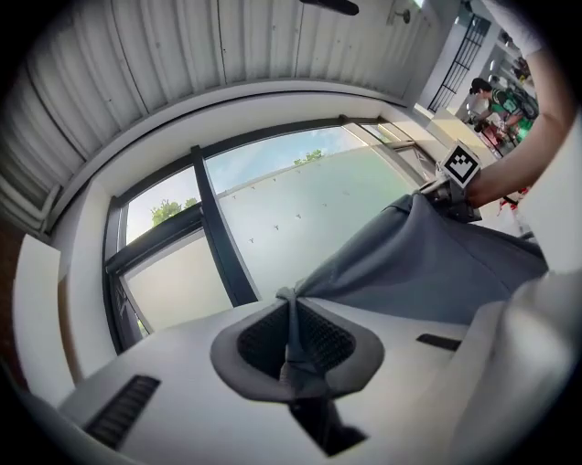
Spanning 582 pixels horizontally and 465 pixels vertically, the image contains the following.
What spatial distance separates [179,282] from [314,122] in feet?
6.07

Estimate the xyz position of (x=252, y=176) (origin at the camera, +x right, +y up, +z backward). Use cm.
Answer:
(-27.6, 39.7, -92.7)

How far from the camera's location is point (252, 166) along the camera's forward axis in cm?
97.2

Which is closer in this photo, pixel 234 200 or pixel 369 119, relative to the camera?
pixel 234 200

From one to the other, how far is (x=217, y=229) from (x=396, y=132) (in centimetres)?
259.0

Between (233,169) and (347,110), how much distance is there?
1.59m

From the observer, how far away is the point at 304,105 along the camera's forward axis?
1.08 m

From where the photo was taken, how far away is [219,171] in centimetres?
94.0

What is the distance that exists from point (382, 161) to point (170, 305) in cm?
200.9

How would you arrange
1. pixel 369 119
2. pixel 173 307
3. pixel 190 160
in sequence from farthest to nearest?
pixel 369 119, pixel 190 160, pixel 173 307

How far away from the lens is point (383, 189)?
975mm

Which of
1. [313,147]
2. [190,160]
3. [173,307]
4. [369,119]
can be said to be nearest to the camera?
[173,307]

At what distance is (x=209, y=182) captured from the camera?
2.476 feet

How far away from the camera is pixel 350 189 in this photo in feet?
3.07

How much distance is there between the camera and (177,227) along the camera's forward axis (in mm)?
647

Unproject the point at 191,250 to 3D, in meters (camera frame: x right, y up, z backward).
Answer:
(-0.572, -0.105, -0.698)

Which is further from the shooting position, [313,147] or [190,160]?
[313,147]

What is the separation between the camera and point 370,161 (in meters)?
1.12

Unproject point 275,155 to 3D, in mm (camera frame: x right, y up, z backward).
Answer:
(-123, 629, -1044)

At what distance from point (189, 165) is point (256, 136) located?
2.081 ft

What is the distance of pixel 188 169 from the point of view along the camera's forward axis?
3.014 ft

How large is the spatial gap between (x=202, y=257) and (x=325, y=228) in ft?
2.33

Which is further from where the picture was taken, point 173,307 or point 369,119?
point 369,119
